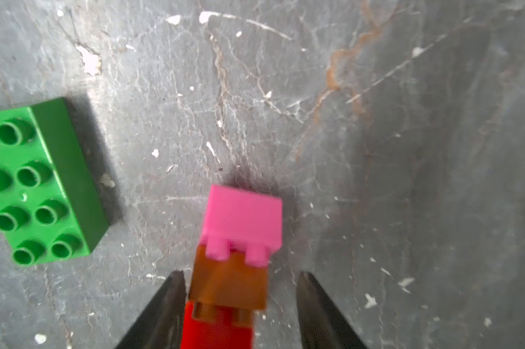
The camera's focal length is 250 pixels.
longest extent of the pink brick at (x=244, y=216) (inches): 1.2
